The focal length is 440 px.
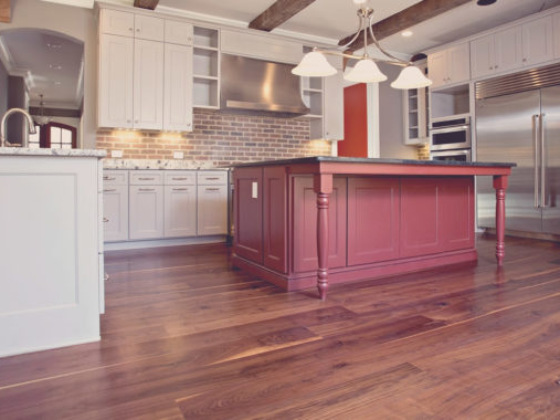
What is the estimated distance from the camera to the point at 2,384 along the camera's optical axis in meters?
1.51

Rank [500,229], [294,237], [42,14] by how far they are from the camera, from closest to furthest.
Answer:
[294,237], [500,229], [42,14]

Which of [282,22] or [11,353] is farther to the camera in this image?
[282,22]

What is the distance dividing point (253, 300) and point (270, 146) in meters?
3.71

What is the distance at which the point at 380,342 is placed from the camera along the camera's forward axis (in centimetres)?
183

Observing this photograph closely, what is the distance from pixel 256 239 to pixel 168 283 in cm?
70

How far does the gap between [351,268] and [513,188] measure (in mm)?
3109

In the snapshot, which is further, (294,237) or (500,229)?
(500,229)

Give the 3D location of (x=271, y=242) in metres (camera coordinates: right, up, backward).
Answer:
(-0.06, -0.23, -3.03)

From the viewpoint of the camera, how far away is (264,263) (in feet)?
10.2

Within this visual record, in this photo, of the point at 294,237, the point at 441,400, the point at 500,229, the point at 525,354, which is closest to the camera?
the point at 441,400

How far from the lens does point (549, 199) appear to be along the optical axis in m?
4.66

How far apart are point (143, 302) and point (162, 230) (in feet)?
7.61

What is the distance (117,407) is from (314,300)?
55.2 inches

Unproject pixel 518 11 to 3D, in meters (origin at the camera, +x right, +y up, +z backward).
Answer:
(2.84, 2.36, -5.07)

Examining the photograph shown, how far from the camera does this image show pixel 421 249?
3.41 metres

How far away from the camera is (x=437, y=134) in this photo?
6.05 m

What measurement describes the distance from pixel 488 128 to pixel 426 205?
255cm

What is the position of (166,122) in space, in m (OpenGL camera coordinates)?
(-1.29, 1.00, -5.02)

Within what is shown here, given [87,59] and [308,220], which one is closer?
[308,220]

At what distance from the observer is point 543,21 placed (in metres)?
4.66

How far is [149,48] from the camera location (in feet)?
16.1

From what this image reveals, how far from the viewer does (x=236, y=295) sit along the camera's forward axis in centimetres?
265
